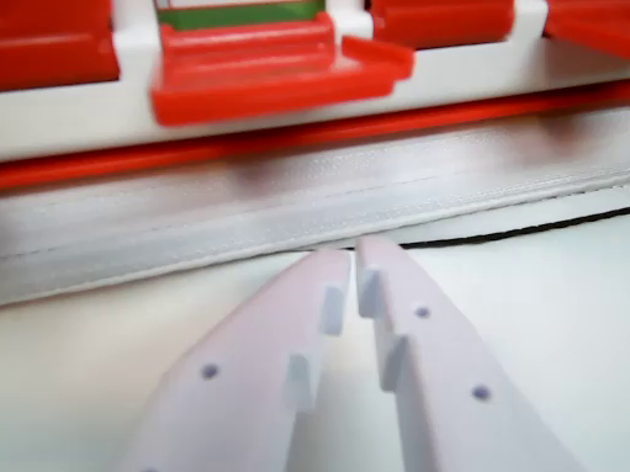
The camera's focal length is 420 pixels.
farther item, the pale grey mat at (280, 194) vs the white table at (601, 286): white table
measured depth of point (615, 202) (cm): 10.2
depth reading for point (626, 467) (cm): 9.3
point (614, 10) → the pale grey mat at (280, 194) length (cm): 6.8
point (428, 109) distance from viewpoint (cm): 8.1
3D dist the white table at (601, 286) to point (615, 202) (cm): 2.0
